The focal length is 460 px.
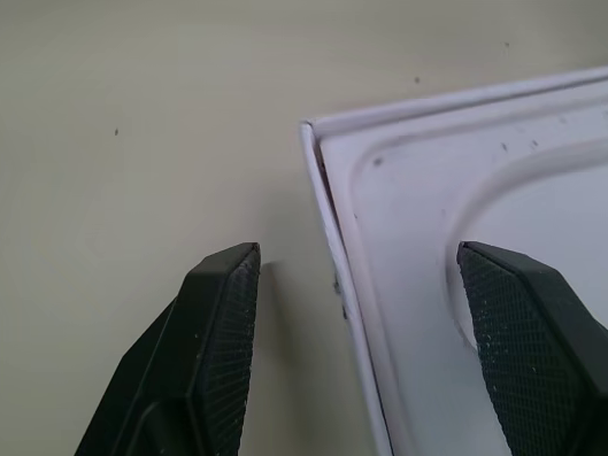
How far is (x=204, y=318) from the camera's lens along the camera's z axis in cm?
6.8

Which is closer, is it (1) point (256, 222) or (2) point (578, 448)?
(2) point (578, 448)

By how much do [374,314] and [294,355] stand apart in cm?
2.1

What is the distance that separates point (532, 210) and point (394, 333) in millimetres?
52

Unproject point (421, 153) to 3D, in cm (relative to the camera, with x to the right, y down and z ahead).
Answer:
(2.9, -1.8, 11.0)

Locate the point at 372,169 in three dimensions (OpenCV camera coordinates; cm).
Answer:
(1.6, -1.4, 10.7)

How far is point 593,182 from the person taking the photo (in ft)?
0.39

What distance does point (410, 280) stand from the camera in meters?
0.10

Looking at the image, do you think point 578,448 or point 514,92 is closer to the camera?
point 578,448

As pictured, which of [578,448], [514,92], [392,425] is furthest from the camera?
[514,92]

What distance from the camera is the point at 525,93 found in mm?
119

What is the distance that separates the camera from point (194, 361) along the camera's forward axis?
0.06m

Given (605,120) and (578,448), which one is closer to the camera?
(578,448)

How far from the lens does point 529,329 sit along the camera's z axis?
6.9cm

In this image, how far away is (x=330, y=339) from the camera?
103 mm

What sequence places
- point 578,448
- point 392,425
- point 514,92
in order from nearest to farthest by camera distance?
point 578,448
point 392,425
point 514,92

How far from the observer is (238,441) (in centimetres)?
7.7

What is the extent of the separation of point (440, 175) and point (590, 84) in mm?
54

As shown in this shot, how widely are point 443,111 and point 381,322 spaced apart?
56 mm

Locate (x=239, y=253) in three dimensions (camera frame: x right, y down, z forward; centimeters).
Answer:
(-1.3, 0.5, 9.1)

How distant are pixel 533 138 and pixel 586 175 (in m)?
0.02

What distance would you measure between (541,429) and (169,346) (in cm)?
5.6

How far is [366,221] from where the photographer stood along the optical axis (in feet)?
0.34
